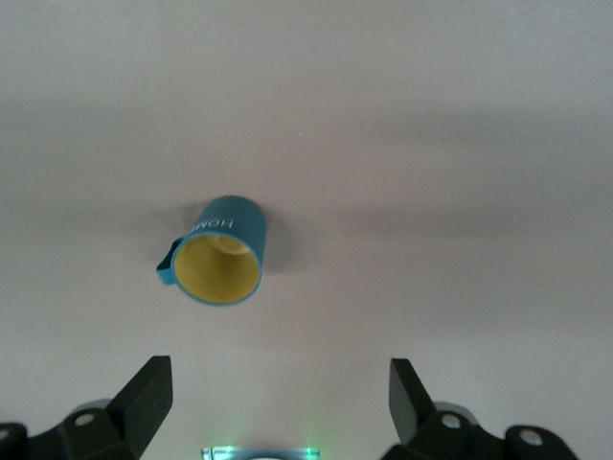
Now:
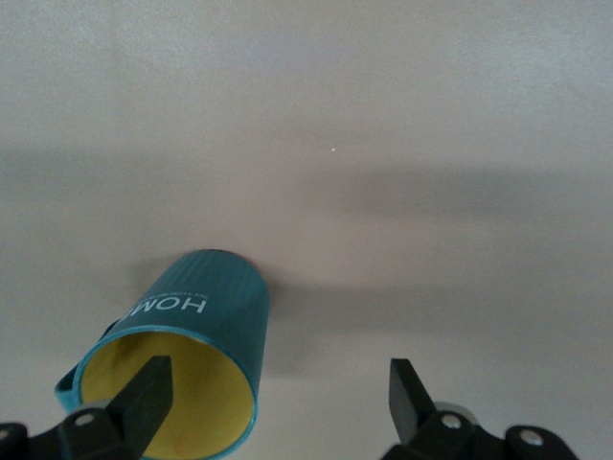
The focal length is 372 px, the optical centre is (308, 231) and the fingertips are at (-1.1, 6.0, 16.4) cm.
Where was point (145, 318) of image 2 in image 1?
[205, 229]
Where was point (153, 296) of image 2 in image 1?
[204, 220]
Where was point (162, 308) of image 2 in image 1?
[211, 225]
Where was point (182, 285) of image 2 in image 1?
[218, 214]
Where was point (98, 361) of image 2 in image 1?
[185, 251]
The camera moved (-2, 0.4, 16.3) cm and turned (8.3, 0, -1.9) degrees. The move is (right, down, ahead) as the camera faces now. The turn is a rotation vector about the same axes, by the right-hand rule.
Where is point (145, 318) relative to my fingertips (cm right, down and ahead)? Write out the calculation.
Match in image 1: (205, 229)
Lens distortion: small
With the camera's turn undone = (205, 229) rotated by (-8.3, 0, 1.9) degrees = (203, 280)
Shift in x = 203 - 145 = 58 px
Pixels from centre = 203 - 308 = -105 px
Depth = (focal length * move right - pixels from centre * move ahead) / shift = (372 * (-2) - (-105) * 16.3) / 58 = (-744 - (-1711.5)) / 58 = 967.5 / 58 = 16.7 cm
Right of the camera = (x - centre x) * depth / focal length = (145 - 308) * 16.7 / 372 = -7.3 cm
Down from the camera = (y - centre y) * depth / focal length = (318 - 231) * 16.7 / 372 = 3.9 cm
From the fingertips = (right, down, depth) - fingertips = (-7.3, 3.9, 16.7) - (-1.1, 6.0, 16.4) = (-6.2, -2.1, 0.3) cm
Between the fingers? no
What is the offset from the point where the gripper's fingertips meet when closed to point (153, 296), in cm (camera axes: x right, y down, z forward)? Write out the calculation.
Match in image 1: (204, 220)
Lens distortion: small
With the camera's turn undone = (204, 220) rotated by (-8.3, 0, 1.9) degrees = (203, 271)
Shift in x = 203 - 153 = 50 px
Pixels from centre = 203 - 308 = -105 px
Depth = (focal length * move right - pixels from centre * move ahead) / shift = (372 * (-2) - (-105) * 16.3) / 50 = (-744 - (-1711.5)) / 50 = 967.5 / 50 = 19.4 cm
Right of the camera = (x - centre x) * depth / focal length = (153 - 308) * 19.4 / 372 = -8.1 cm
Down from the camera = (y - centre y) * depth / focal length = (296 - 231) * 19.4 / 372 = 3.4 cm
From the fingertips = (right, down, depth) - fingertips = (-8.1, 3.4, 19.4) - (-1.1, 6.0, 16.4) = (-7.0, -2.6, 3.0) cm
Between the fingers? no
